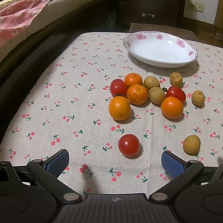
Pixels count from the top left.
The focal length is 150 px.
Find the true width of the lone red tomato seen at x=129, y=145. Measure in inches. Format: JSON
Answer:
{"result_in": 1.1}
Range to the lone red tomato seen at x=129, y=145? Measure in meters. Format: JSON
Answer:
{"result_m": 0.177}
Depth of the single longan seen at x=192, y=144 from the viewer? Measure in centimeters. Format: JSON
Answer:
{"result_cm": 17.8}
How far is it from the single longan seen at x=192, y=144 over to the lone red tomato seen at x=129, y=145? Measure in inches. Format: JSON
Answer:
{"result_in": 3.3}
